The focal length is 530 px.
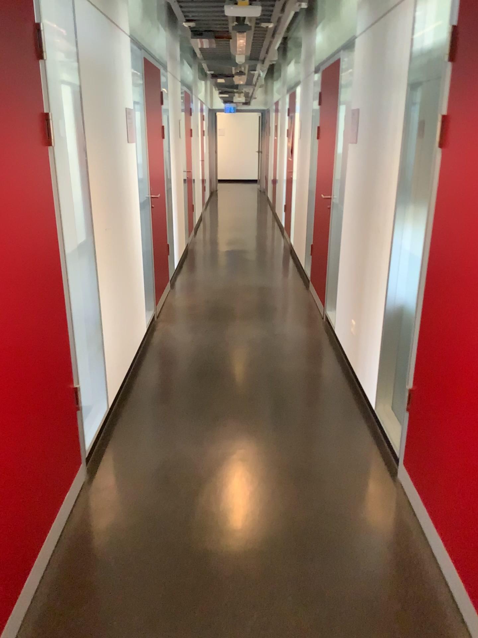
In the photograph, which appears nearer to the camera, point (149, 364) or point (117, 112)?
point (117, 112)

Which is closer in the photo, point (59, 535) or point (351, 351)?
point (59, 535)

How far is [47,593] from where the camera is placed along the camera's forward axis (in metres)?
1.88

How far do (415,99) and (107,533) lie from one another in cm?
234

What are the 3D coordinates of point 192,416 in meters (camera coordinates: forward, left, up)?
(3.07, 0.27, -0.61)

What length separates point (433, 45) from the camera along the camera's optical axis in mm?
2338

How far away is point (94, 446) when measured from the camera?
2.67m

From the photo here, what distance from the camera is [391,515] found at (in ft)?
7.41

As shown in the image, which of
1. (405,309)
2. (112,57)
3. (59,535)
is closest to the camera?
(59,535)

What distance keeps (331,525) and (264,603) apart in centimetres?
49

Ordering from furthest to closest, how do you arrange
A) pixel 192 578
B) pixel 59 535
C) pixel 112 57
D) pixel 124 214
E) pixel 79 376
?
pixel 124 214, pixel 112 57, pixel 79 376, pixel 59 535, pixel 192 578

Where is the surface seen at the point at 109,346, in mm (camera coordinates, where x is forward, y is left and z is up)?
(3053, 742, -199)

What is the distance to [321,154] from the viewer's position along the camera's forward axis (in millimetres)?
4719

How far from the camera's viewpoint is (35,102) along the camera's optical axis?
182cm

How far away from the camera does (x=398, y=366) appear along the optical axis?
279 centimetres

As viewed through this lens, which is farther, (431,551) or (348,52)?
(348,52)

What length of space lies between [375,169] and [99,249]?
5.35ft

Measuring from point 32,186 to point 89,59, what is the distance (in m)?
1.08

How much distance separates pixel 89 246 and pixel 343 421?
5.50 feet

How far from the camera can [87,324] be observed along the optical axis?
102 inches

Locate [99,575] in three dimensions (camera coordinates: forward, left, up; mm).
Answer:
(1962, 514, -978)

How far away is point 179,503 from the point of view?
2.34m

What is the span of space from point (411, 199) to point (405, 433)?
1.11m
